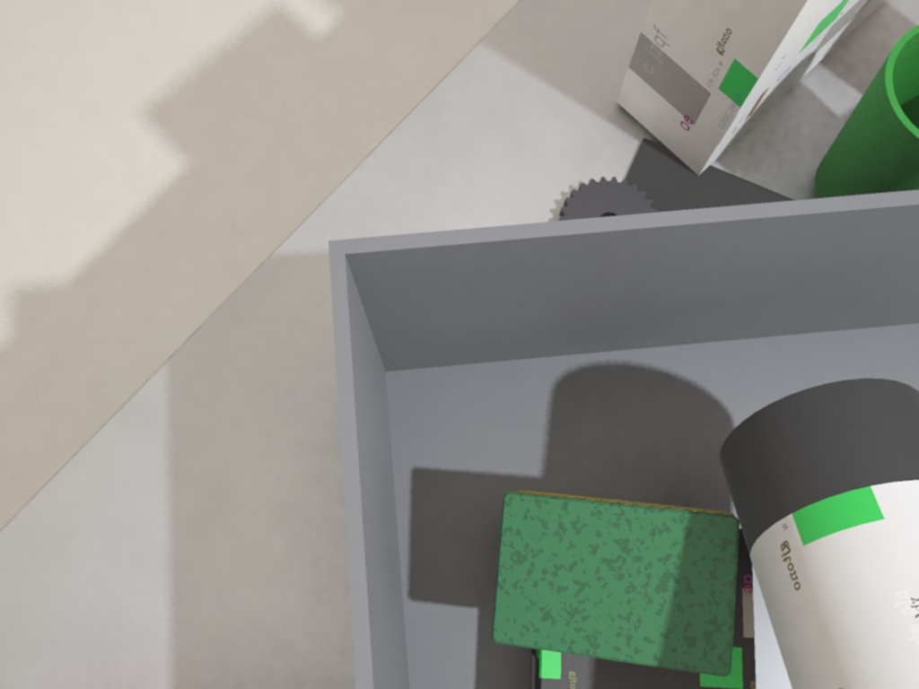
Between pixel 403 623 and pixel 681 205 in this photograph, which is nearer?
pixel 403 623

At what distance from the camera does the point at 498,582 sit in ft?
1.125

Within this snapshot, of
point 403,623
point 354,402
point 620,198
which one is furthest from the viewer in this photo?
point 620,198

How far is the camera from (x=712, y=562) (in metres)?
0.326

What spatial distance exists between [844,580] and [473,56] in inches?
13.01

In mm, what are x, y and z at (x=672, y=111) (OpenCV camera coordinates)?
(106, -116, 436)

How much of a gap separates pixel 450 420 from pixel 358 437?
0.550 feet

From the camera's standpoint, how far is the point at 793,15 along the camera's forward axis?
32.9 centimetres

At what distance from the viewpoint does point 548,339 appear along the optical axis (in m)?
0.401

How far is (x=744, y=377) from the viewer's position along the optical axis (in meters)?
0.433

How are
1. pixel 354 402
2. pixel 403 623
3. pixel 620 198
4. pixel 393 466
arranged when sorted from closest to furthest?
pixel 354 402, pixel 403 623, pixel 393 466, pixel 620 198

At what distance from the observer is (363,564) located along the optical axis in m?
0.248

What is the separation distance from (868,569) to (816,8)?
0.215 metres

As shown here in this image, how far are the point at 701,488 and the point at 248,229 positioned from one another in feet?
3.018

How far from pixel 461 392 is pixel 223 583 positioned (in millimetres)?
143

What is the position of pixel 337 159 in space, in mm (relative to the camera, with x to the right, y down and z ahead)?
(-171, -261, 1240)

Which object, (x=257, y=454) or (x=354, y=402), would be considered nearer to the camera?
(x=354, y=402)

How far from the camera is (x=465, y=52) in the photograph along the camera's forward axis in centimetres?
128.3

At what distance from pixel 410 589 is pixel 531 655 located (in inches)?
2.45

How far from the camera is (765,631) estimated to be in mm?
404

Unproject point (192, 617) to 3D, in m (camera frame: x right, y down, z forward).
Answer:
(-0.123, 0.126, 0.407)

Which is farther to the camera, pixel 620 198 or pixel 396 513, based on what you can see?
pixel 620 198

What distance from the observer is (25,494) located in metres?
1.121
